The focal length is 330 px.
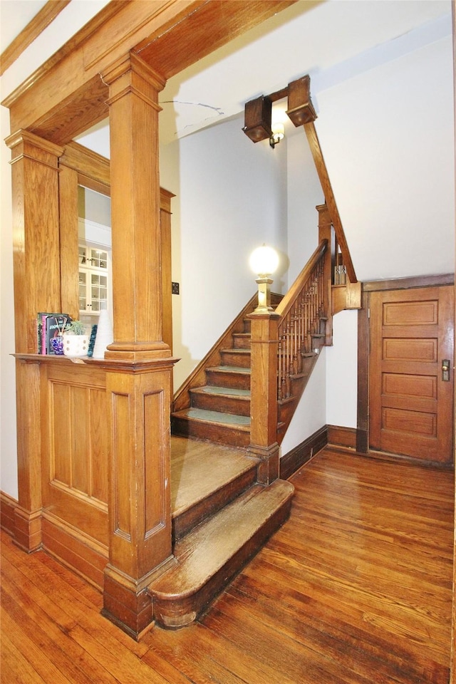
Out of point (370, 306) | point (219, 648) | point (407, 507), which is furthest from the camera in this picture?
point (370, 306)

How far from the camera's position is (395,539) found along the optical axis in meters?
2.08

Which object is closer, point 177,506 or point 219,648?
point 219,648

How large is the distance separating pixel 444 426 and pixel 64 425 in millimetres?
3371

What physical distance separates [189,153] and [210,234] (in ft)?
2.57

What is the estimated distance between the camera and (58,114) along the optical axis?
5.62ft

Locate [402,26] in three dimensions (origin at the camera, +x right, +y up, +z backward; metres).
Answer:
(0.82, 1.48, -1.53)

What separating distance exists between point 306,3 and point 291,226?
364 cm

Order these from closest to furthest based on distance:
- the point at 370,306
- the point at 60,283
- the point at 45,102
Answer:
the point at 45,102, the point at 60,283, the point at 370,306

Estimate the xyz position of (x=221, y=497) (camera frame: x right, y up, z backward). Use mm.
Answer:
(-38, -972, -2039)

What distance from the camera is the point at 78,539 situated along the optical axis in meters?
1.74

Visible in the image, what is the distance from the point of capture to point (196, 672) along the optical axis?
1.23 meters

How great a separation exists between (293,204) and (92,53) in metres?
3.90

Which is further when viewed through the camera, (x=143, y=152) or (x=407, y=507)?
(x=407, y=507)

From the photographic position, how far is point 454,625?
0.71 meters

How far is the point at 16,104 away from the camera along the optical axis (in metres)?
1.93

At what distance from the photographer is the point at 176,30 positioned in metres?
1.25

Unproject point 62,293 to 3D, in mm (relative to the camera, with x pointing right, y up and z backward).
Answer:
(-1066, 310, -2102)

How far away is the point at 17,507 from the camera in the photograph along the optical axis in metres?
2.03

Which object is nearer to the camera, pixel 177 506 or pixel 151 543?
pixel 151 543

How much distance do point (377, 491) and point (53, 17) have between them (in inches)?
148

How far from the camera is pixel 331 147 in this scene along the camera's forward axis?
259cm

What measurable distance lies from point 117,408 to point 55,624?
0.99 metres
